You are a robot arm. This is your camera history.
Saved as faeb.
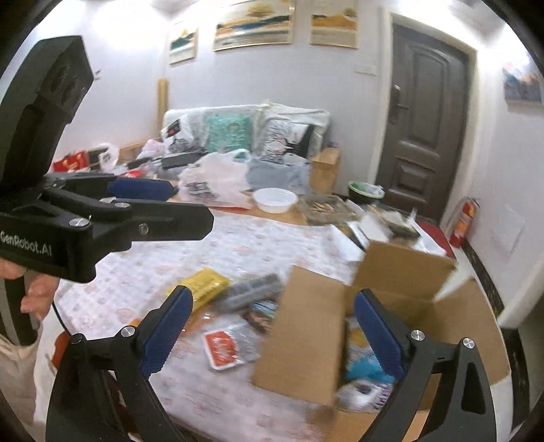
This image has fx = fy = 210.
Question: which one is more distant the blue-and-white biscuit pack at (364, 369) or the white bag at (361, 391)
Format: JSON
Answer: {"value": "blue-and-white biscuit pack"}

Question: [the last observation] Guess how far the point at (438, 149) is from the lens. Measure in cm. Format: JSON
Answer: {"value_cm": 143.5}

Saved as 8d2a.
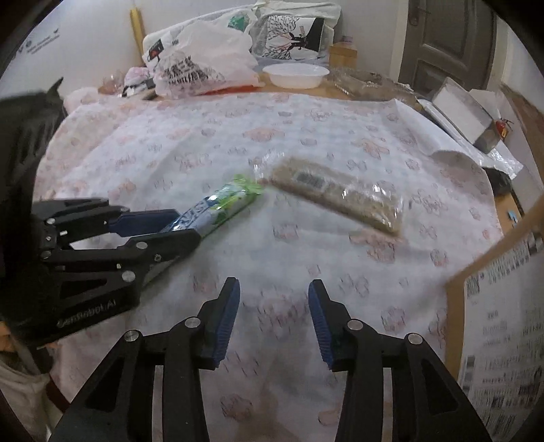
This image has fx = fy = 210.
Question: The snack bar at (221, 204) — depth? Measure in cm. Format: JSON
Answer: {"value_cm": 16.5}

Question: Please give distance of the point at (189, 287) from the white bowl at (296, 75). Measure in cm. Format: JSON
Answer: {"value_cm": 39.9}

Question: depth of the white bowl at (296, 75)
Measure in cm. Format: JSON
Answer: {"value_cm": 31.8}

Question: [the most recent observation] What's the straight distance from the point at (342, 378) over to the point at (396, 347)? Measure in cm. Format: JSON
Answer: {"value_cm": 5.6}

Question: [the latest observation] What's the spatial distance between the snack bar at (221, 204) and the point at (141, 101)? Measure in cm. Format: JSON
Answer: {"value_cm": 46.4}

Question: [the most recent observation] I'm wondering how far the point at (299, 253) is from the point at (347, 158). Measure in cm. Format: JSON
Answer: {"value_cm": 12.9}

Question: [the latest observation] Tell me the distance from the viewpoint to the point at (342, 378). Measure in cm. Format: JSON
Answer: {"value_cm": 9.9}

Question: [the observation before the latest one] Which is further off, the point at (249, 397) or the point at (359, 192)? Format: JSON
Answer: {"value": "point at (359, 192)"}

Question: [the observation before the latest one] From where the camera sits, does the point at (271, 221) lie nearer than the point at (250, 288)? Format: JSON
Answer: {"value": false}

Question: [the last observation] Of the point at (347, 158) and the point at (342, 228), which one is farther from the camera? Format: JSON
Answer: {"value": "point at (347, 158)"}

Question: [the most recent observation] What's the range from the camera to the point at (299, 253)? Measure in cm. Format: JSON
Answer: {"value_cm": 15.0}

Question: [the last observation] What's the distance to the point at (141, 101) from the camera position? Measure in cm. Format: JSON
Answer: {"value_cm": 37.1}

